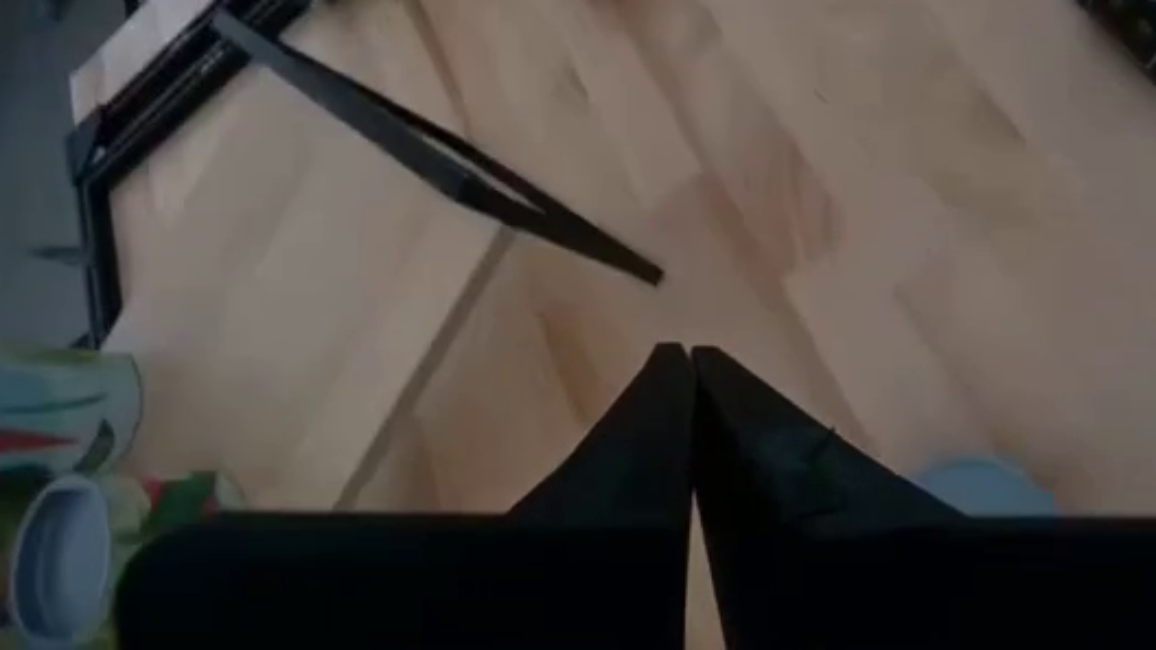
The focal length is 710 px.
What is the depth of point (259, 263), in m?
0.343
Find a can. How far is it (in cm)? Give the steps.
Location: (36, 408)
Edges: (37, 349), (37, 467)
Apparent size = 467 - 349 = 118 px
Physical size ≈ 5.4 cm
Depth = focal length * physical size / apparent size = 710 * 5.4 / 118 = 32.5 cm
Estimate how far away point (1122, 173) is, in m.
0.323
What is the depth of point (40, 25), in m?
2.633
